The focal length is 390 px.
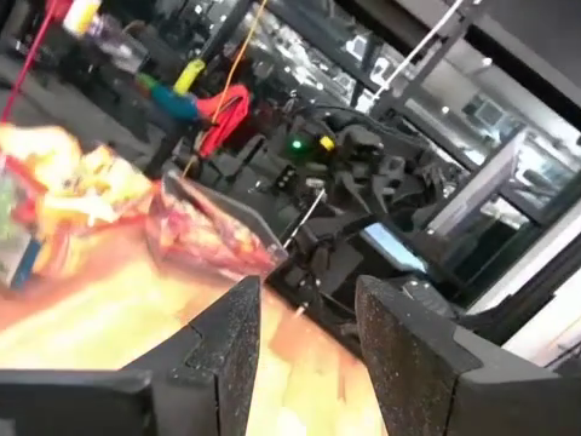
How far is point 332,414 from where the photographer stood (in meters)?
0.591

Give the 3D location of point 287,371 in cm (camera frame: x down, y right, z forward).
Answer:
(23.8, -0.5, 60.5)

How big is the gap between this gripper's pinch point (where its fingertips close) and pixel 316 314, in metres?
0.749

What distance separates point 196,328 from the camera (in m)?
0.072

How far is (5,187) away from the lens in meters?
0.308

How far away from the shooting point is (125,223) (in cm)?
53.2

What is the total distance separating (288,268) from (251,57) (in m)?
2.999

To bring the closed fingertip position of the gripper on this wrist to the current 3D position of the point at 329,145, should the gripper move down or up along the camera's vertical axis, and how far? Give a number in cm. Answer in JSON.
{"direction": "up", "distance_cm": 14.2}

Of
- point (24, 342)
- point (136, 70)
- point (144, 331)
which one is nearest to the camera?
point (24, 342)

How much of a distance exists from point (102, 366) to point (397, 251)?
1.178m

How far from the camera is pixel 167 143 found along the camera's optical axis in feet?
7.620

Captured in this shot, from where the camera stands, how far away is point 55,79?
131.04 inches

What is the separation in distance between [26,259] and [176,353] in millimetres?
372

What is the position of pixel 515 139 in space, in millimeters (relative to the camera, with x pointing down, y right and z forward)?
(-206, 592, 1061)

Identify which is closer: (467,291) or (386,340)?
(386,340)

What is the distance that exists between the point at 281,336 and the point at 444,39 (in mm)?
3340

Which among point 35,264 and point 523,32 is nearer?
point 35,264

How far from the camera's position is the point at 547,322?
9.616 ft

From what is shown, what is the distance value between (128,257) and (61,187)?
209mm

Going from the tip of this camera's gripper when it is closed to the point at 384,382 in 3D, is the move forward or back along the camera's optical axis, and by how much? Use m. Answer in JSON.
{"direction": "back", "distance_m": 0.023}

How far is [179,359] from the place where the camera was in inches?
2.39

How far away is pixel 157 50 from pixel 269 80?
1.303 metres

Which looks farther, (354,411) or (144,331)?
(354,411)

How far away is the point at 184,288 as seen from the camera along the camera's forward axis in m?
0.602

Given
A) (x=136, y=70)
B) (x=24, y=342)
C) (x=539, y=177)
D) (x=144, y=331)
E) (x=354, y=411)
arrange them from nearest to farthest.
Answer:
1. (x=24, y=342)
2. (x=144, y=331)
3. (x=354, y=411)
4. (x=136, y=70)
5. (x=539, y=177)

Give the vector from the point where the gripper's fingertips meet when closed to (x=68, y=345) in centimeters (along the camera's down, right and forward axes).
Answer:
(10.7, -22.6, 26.6)

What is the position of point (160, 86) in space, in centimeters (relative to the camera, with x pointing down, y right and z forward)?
(-71.0, -70.5, 208.8)
